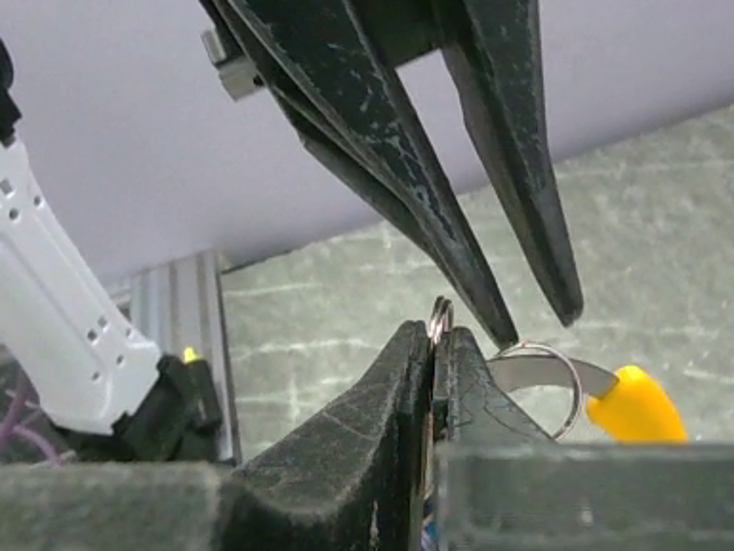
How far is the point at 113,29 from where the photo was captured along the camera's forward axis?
0.680 m

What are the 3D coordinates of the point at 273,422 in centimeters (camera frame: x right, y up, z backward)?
(-7.8, -12.5, -66.3)

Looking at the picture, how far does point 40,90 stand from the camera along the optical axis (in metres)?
0.704

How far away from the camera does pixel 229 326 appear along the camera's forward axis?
2.497 feet

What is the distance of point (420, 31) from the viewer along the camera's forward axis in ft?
0.488

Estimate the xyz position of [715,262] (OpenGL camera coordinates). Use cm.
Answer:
(32.3, 1.2, -66.0)

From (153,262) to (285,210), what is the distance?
0.501ft

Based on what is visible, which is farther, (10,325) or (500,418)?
(10,325)

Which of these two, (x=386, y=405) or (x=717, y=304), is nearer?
(x=386, y=405)

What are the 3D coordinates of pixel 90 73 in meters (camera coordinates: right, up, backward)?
(-0.246, 0.182, -0.702)

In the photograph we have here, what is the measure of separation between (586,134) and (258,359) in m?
0.449

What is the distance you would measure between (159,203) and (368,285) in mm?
236

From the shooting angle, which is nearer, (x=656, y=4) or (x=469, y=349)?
(x=469, y=349)

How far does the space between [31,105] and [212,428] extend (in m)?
0.335

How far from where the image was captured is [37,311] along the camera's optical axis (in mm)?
462

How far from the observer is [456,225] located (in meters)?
0.150

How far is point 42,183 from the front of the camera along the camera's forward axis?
0.764 meters

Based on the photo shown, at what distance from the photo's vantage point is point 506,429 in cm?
8.6

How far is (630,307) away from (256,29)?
58.3cm

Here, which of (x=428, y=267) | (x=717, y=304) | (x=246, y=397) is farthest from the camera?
(x=428, y=267)

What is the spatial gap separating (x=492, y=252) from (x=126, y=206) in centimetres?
37.5

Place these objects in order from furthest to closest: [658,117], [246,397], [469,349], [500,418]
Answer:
[658,117] > [246,397] > [469,349] > [500,418]

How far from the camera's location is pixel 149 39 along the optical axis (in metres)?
0.690
